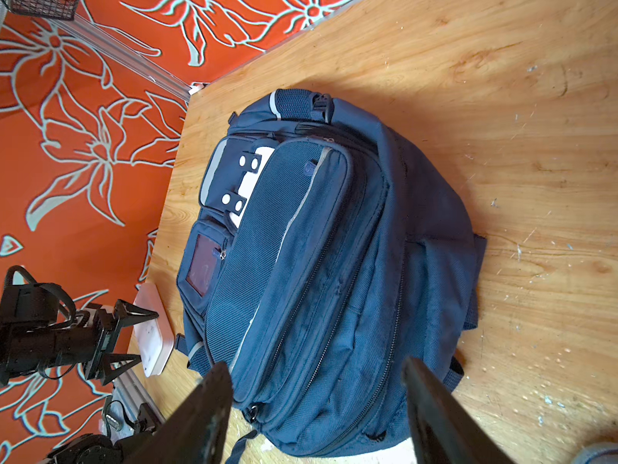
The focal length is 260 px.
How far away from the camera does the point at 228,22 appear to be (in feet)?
1.717

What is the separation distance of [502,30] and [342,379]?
1.092 feet

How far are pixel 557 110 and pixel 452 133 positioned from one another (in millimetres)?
79

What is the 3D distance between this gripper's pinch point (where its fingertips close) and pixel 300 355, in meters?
0.111

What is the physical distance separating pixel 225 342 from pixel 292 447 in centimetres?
11.4

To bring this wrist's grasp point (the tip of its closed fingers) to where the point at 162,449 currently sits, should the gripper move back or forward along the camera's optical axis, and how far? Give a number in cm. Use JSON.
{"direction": "back", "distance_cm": 3.4}

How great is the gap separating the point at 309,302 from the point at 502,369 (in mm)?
161

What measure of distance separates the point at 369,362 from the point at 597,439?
15.4 cm

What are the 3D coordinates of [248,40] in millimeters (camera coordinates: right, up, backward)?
(-131, 389, -555)

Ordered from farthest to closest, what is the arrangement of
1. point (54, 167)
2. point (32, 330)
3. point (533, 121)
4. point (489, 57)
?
point (54, 167) → point (32, 330) → point (489, 57) → point (533, 121)

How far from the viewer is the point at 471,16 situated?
264mm

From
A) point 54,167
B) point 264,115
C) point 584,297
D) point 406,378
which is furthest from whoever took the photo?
point 54,167

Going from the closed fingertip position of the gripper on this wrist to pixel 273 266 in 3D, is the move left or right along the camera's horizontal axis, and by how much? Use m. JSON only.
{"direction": "left", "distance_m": 0.035}

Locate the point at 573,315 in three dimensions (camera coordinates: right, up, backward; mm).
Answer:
(191, -56, -182)

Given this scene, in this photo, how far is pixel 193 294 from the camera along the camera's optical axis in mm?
418

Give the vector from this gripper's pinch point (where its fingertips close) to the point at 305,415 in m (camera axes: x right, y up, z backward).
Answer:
(-0.005, -0.079, -0.099)

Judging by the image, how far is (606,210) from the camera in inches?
7.02

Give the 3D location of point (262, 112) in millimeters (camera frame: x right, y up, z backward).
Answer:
(-72, 175, -404)

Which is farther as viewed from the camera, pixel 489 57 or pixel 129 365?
pixel 129 365

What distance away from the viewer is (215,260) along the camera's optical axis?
40.3 cm

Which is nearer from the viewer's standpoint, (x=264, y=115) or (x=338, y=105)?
(x=338, y=105)

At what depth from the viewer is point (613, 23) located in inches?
7.49

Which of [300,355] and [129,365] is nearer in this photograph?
[300,355]

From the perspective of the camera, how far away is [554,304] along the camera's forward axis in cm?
18.9

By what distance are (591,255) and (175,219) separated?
2.402ft

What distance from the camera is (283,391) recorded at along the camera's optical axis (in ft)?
0.668

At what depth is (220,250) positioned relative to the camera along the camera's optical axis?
39.5 cm
